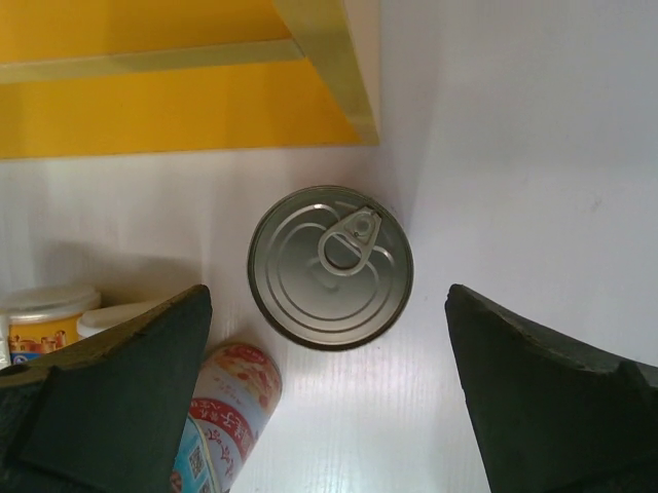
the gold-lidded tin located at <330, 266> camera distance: 178 millimeters.
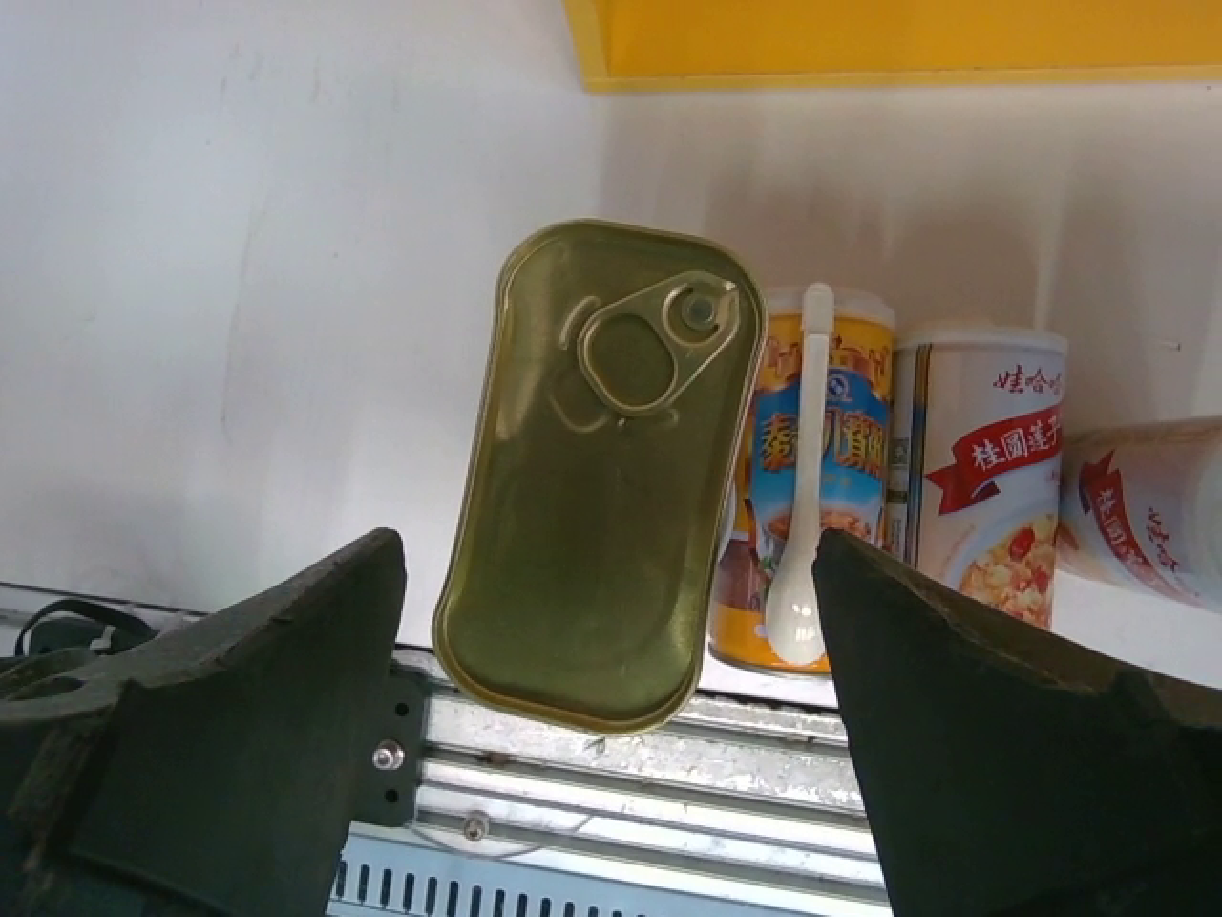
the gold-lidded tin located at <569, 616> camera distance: 151 millimeters.
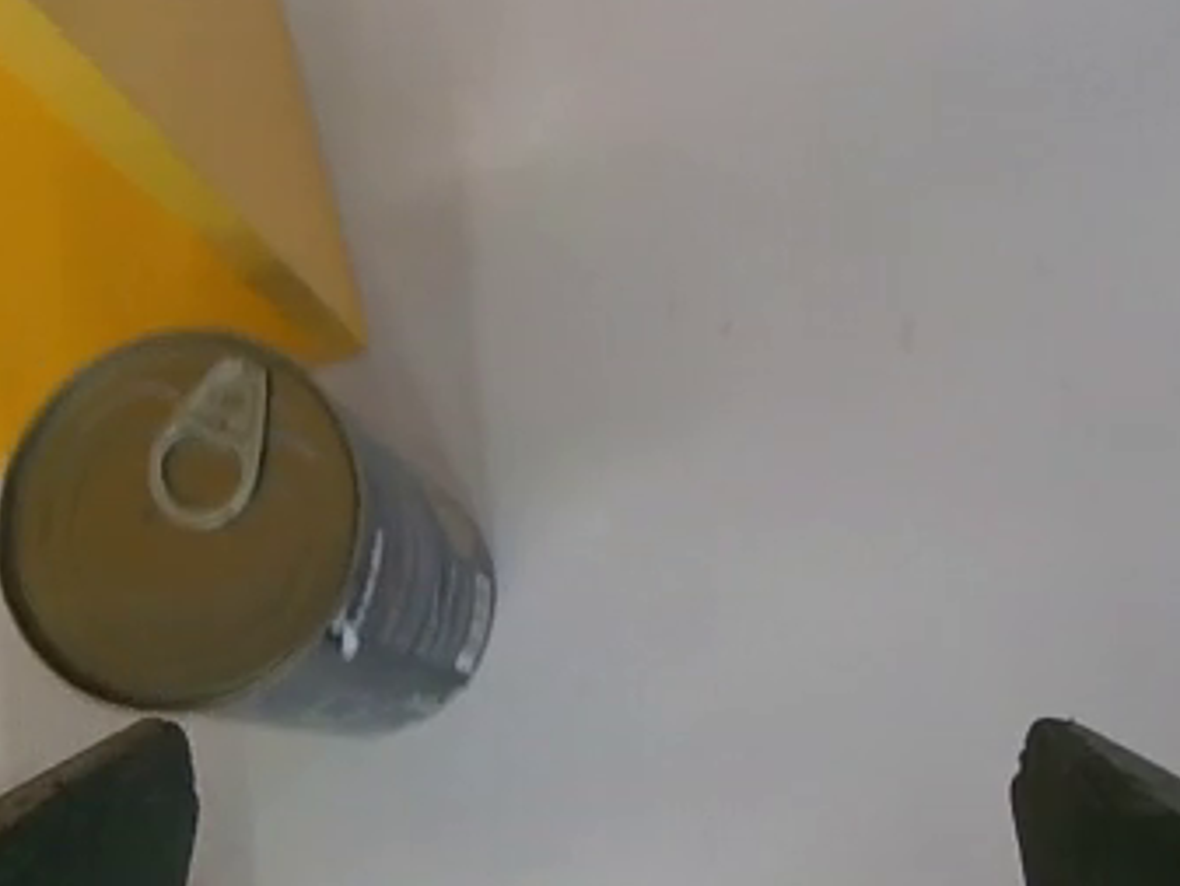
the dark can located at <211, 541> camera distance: 258 millimeters.
